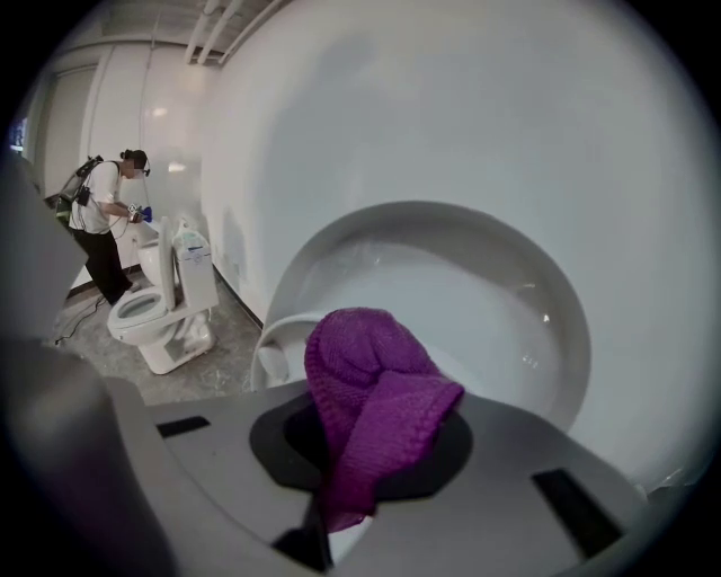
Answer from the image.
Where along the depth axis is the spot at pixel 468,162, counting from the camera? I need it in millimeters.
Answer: 318 millimeters
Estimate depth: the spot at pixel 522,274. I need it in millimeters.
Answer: 109 millimeters
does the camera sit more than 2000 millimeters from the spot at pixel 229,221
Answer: No
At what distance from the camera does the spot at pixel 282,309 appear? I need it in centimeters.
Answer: 22.2 centimeters
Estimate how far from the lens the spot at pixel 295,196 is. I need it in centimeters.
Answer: 64.4 centimeters
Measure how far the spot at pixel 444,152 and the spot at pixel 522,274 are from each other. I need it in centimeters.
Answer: 40.9 centimeters
